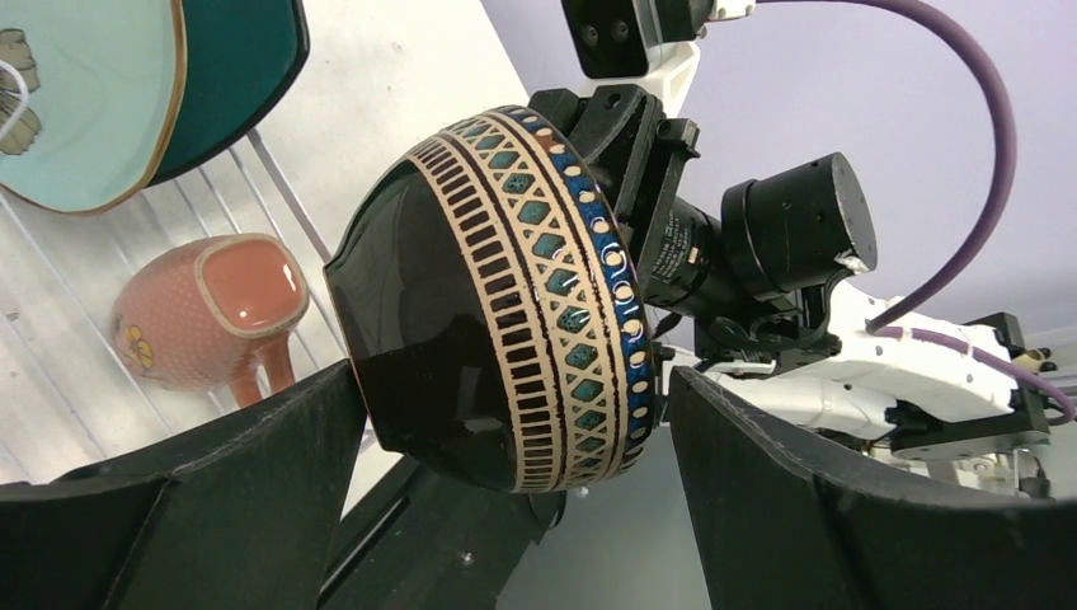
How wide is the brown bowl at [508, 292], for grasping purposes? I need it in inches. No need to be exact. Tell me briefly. A grasp on the brown bowl at [508, 292] requires a jaw opening of about 3in.
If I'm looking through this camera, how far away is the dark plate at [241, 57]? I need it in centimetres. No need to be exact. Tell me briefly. The z-distance from the camera to the dark plate at [241, 57] is 26cm.
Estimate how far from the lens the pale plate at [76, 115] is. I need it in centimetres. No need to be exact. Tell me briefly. From where the picture was taken, the pale plate at [76, 115] is about 27cm away.
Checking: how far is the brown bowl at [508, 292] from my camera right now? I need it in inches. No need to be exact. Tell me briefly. The brown bowl at [508, 292] lies at roughly 4in from the camera.
